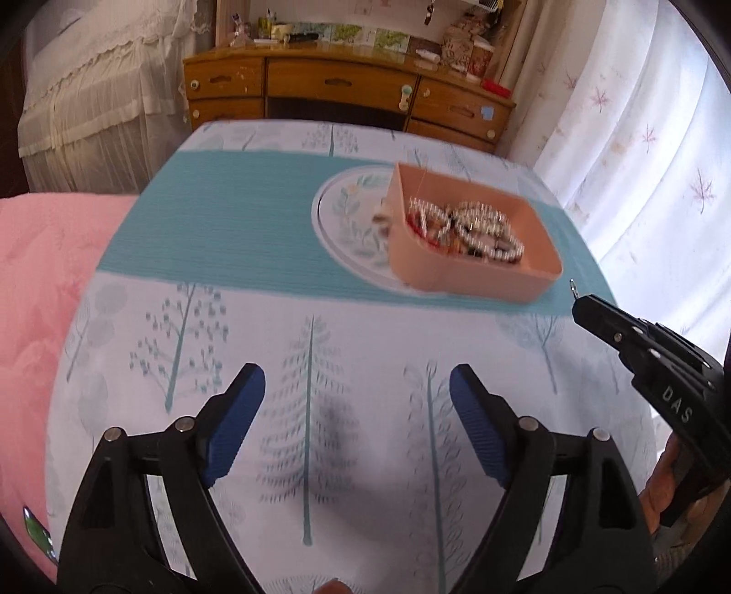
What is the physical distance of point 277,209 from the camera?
0.276 metres

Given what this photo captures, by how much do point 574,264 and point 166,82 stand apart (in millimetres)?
1341

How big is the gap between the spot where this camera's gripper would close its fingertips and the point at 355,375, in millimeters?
65

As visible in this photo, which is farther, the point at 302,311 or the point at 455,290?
the point at 455,290

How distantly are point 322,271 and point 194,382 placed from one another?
0.450 ft

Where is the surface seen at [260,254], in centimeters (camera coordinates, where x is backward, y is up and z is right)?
(-23.9, 2.9, -8.7)

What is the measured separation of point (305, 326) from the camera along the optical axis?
0.675ft

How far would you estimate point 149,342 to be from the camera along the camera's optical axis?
0.567 ft

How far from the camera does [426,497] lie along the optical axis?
0.471 feet

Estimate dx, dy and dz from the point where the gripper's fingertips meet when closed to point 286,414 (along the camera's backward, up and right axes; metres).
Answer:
(-0.036, -0.048, -0.047)

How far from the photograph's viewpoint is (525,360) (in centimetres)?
21.5

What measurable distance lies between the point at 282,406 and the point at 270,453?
34mm

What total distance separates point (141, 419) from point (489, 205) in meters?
0.404

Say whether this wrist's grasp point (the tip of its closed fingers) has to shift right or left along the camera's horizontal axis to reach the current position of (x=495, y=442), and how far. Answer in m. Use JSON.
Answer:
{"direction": "right", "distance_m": 0.043}

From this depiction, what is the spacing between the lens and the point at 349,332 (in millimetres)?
208

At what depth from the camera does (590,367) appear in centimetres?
21.9

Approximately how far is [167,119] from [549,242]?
1.251 meters

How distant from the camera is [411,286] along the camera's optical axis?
9.48 inches

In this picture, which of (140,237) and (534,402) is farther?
(140,237)

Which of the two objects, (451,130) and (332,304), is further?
(451,130)

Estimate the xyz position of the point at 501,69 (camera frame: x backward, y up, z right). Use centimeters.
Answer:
(-76.1, 87.3, 57.5)

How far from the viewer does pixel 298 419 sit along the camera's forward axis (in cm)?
16.6

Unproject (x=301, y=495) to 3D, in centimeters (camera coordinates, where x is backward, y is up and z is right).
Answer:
(-13.6, -12.9, -3.5)

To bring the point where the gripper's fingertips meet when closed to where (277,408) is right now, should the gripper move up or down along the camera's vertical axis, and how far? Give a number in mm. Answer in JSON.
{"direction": "down", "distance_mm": 45}

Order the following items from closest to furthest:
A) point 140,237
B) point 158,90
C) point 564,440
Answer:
point 564,440 → point 140,237 → point 158,90

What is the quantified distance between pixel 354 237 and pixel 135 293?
21.5 centimetres

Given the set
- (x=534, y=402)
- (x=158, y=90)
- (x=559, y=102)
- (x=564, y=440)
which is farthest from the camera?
(x=158, y=90)
